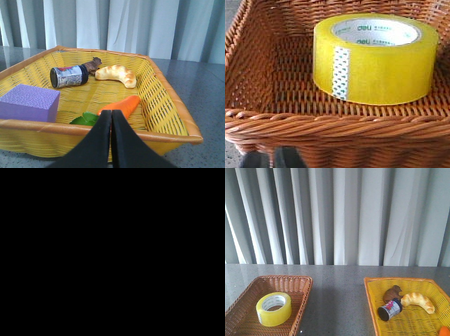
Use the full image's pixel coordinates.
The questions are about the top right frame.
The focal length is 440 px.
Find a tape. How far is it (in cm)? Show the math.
Location: (376, 57)
Edge pixels: (313, 56), (433, 62)
Size in the image = √((433 − 313)² + (62 − 56)²) = 120 px
Actual size ≈ 10.7 cm
Depth = focal length × actual size ÷ size in the image = 440 × 10.7 ÷ 120 = 39.2 cm
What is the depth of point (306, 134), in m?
0.249
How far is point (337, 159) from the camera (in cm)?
27.6
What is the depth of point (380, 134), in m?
0.245
